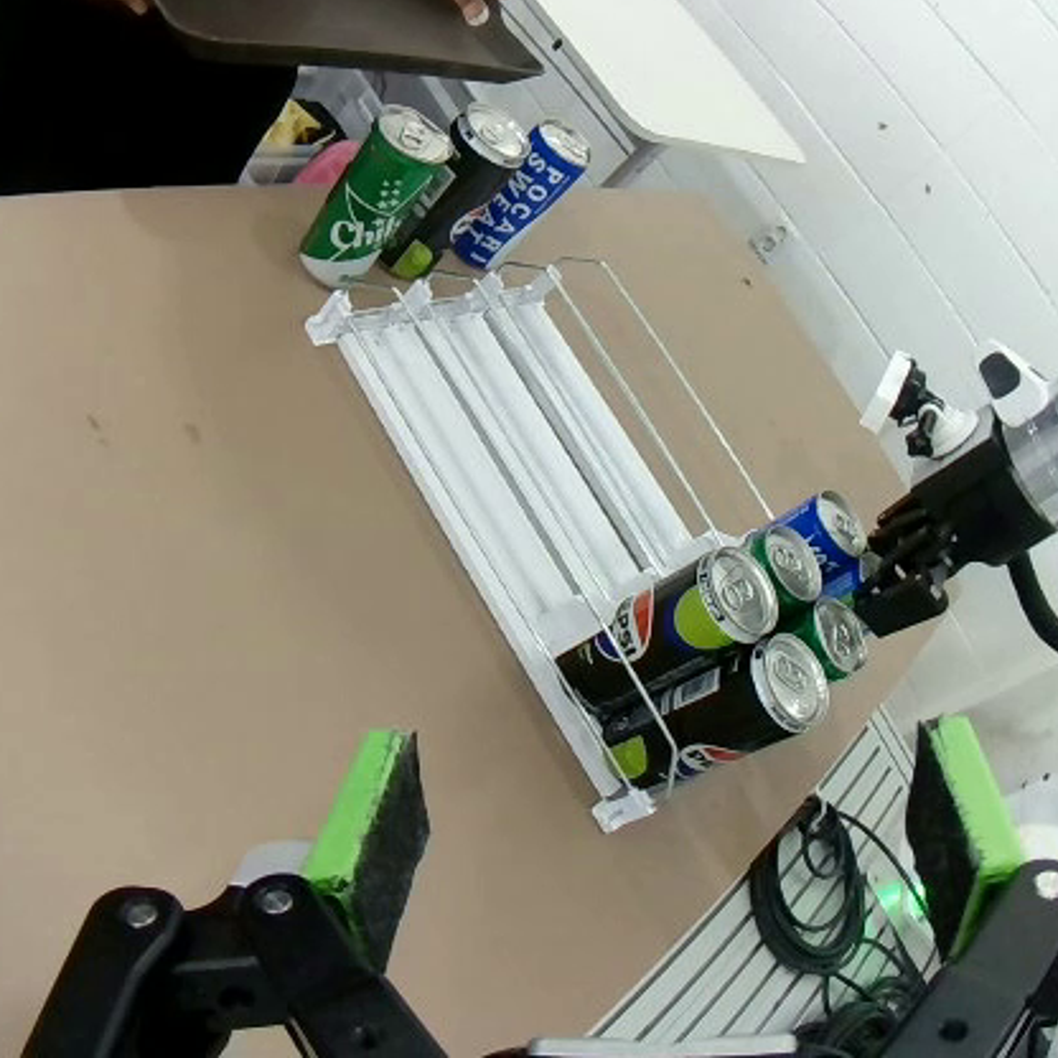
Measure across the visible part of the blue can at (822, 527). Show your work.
Real size: about 5.4 cm
Edge pixels: (802, 504), (853, 564)
Size in pixels = sqrt((853 - 802)^2 + (564 - 504)^2) = 79 px
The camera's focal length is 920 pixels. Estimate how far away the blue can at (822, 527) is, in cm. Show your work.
Depth = focal length * real size / size in pixels = 920 * 5.4 / 79 = 62.9 cm
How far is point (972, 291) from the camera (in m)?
1.819
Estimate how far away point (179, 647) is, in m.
0.430
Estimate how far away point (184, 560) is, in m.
0.456
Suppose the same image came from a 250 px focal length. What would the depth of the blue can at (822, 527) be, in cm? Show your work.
Depth = focal length * real size / size in pixels = 250 * 5.4 / 79 = 17.1 cm
